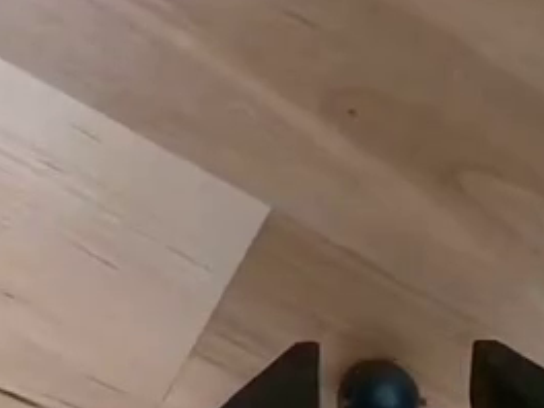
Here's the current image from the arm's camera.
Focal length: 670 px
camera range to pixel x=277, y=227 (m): 0.11
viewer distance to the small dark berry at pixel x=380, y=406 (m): 0.11
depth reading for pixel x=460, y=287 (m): 0.11
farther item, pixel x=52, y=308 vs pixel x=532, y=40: pixel x=52, y=308
